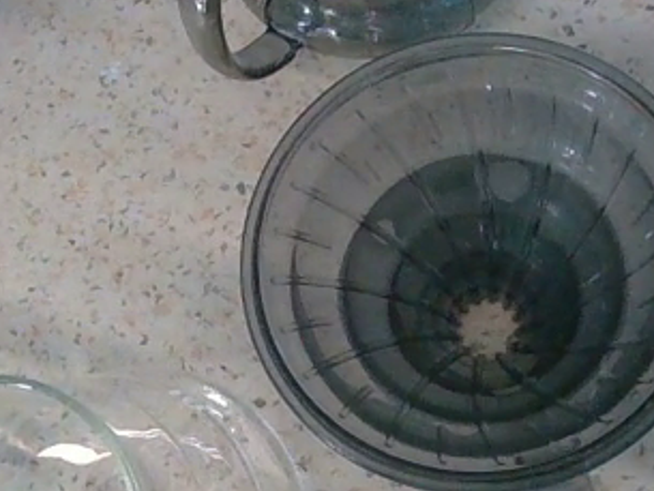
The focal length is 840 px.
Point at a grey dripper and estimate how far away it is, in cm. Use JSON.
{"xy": [483, 266], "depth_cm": 25.1}
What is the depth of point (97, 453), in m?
0.272
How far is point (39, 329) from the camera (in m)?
0.288
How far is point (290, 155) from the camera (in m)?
0.198
